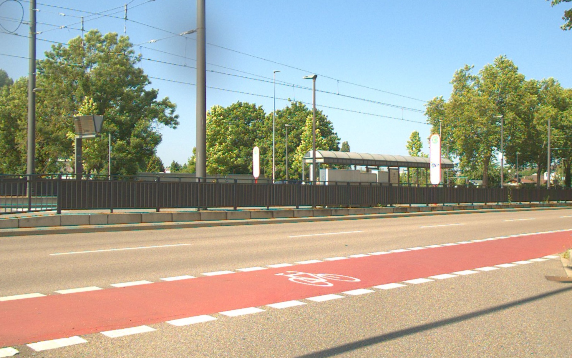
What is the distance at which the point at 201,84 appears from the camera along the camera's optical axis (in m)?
19.1

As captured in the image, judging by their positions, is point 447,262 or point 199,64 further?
point 199,64

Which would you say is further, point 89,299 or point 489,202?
point 489,202

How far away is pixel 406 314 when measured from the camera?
7.11 meters

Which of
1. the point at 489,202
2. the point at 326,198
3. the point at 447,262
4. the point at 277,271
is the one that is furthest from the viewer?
the point at 489,202

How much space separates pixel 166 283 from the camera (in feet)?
28.8

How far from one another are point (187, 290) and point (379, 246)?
6.87 meters

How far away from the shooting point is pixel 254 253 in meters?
12.4

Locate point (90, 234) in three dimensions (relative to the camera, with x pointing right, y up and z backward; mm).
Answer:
(-4765, -1295, -15361)

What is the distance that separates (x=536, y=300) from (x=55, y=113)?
65.5 metres

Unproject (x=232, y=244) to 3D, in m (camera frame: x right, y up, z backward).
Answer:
(-1.21, -1.40, -13.98)

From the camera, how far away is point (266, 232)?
1746 cm

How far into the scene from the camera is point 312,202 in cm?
2203

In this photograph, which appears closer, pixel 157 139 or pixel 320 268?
pixel 320 268

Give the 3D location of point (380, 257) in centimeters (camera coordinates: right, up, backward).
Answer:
(187, -148, -1228)

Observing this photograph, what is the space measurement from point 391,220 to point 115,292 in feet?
56.8

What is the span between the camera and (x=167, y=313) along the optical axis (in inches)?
276

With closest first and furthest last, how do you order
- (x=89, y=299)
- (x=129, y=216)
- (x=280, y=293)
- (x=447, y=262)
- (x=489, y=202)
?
(x=89, y=299), (x=280, y=293), (x=447, y=262), (x=129, y=216), (x=489, y=202)

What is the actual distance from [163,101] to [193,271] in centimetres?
5936

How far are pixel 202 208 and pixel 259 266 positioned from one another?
26.6ft

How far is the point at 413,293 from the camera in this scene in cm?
847

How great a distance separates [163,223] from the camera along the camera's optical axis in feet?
57.0

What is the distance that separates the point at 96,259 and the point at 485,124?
73.7m
